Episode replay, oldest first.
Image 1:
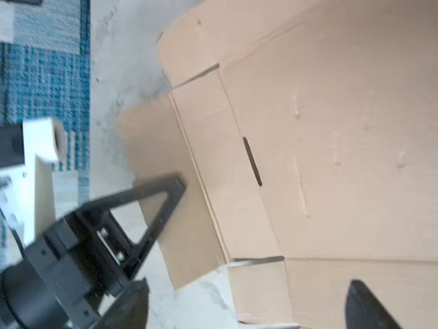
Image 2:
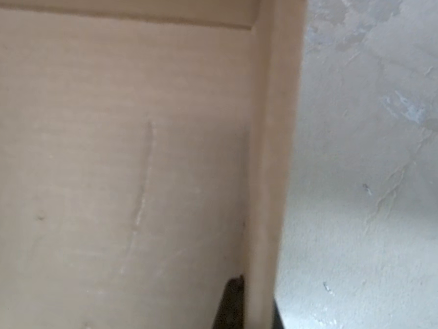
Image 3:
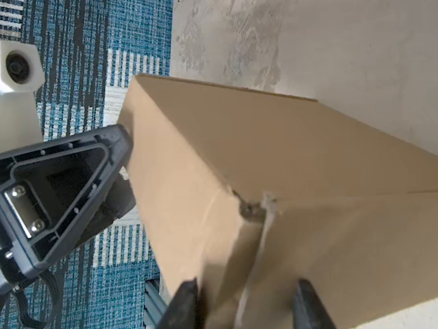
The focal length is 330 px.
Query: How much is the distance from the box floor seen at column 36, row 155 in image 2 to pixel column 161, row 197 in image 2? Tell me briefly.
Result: Approximately 4.7 centimetres.
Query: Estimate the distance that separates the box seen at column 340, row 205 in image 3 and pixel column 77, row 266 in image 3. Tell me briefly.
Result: Estimated: 65.7 centimetres.
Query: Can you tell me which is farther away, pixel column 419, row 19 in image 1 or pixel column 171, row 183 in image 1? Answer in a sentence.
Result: My answer is pixel column 171, row 183 in image 1.
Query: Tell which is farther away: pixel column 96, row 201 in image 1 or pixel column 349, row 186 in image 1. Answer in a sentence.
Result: It's pixel column 96, row 201 in image 1.
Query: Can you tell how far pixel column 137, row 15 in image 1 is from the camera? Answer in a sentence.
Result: The camera is 44.4 centimetres from pixel column 137, row 15 in image 1.
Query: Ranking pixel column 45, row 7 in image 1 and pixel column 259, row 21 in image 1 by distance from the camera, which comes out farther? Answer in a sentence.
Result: Pixel column 45, row 7 in image 1, it's more distant.
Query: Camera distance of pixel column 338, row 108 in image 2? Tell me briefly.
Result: About 17.9 centimetres.
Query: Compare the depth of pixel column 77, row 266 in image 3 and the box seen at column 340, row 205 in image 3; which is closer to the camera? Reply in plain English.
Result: Should be the box seen at column 340, row 205 in image 3.
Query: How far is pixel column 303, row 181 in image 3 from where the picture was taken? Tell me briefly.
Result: Roughly 10.4 centimetres from the viewpoint.
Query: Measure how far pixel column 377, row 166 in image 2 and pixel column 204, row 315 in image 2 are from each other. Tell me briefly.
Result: Estimated: 11.7 centimetres.
